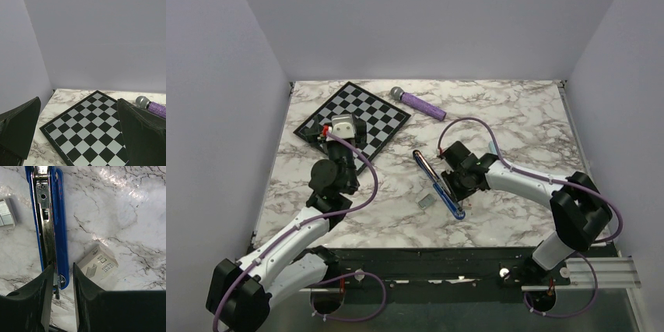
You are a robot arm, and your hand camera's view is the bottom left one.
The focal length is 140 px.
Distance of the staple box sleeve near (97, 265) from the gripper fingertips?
4.3 cm
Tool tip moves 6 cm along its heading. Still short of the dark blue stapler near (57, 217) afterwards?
nope
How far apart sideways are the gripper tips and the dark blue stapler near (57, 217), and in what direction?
left 0.5 cm
